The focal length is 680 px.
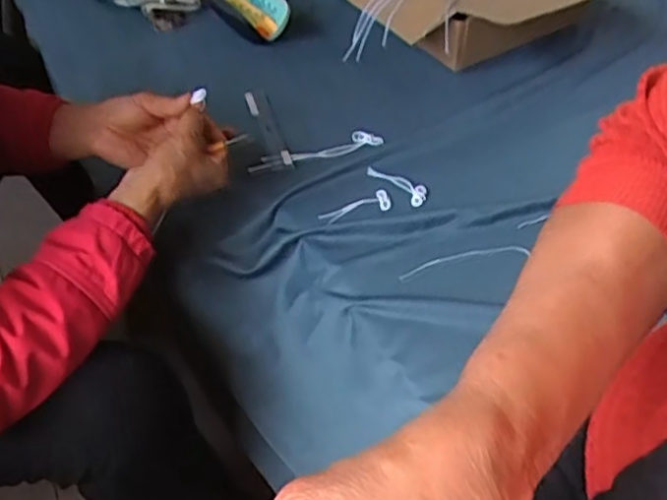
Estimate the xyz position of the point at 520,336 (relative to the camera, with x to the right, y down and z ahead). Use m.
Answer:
(0.081, 0.037, 0.294)

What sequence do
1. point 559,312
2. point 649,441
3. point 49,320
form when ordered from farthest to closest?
point 49,320 > point 649,441 > point 559,312

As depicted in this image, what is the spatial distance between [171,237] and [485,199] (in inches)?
14.33

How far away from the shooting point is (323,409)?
754 mm

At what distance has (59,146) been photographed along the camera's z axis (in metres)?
0.725

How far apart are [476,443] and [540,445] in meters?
0.040

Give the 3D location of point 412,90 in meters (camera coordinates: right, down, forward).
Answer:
(0.106, -0.214, 0.906)

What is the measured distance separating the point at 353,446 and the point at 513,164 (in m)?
0.389

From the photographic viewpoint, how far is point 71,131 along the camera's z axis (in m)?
0.700

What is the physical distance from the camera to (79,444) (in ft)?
1.991

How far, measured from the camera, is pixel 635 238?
32.7 cm

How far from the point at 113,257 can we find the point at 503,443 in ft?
1.466

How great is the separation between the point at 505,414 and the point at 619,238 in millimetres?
119

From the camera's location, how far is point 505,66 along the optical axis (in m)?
0.951

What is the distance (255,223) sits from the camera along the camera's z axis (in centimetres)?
76.4

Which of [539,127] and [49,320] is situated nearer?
[49,320]

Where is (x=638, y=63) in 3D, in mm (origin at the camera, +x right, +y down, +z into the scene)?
(481, -293, 1064)

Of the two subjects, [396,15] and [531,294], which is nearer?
[531,294]

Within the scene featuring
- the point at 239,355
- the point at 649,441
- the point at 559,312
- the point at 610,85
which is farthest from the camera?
the point at 610,85

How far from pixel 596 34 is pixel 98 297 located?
85.7 centimetres

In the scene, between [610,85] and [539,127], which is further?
[610,85]

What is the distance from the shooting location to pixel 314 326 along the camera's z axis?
749 millimetres

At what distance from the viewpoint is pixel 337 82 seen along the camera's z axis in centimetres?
91.1
